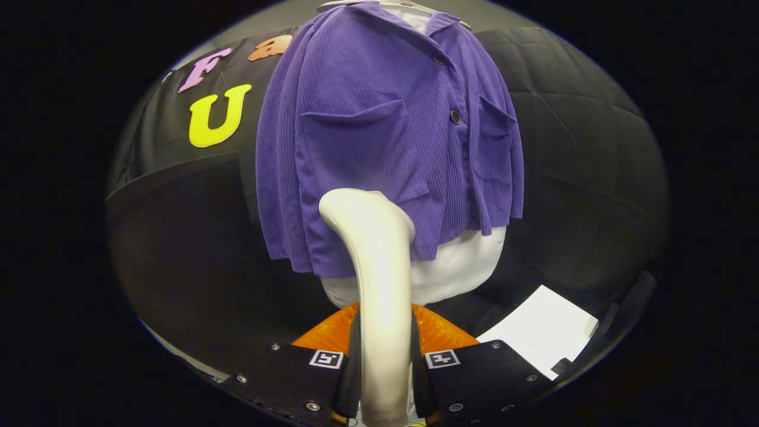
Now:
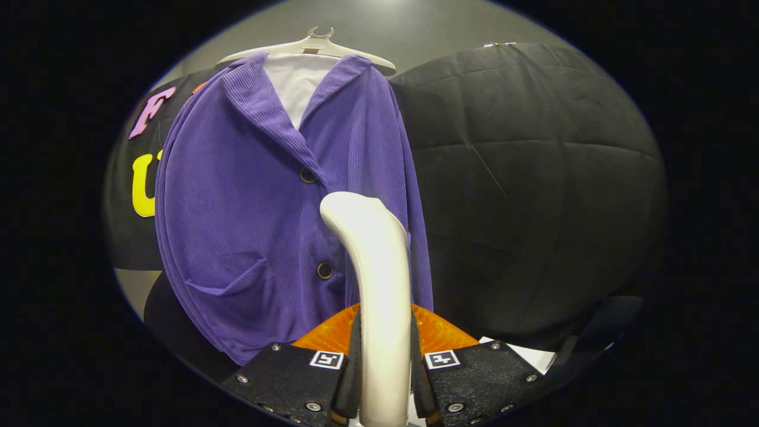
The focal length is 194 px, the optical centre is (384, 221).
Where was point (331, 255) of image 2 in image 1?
[463, 104]
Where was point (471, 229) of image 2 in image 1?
[541, 162]
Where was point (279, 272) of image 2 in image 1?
[419, 111]
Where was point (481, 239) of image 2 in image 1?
[550, 172]
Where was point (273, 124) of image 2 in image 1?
[417, 30]
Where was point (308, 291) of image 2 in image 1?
[445, 124]
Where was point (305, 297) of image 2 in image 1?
[441, 129]
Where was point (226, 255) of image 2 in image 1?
[374, 89]
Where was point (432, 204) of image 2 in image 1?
hidden
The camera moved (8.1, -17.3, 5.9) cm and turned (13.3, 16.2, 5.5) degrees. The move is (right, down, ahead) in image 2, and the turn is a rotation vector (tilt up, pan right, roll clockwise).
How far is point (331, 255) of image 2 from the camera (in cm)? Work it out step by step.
Match in image 1: (463, 104)
Lens distortion: too large to triangulate
Depth ≈ 19.5 cm
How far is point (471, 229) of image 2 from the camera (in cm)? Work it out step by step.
Match in image 1: (541, 162)
Lens distortion: too large to triangulate
Depth ≈ 59.7 cm
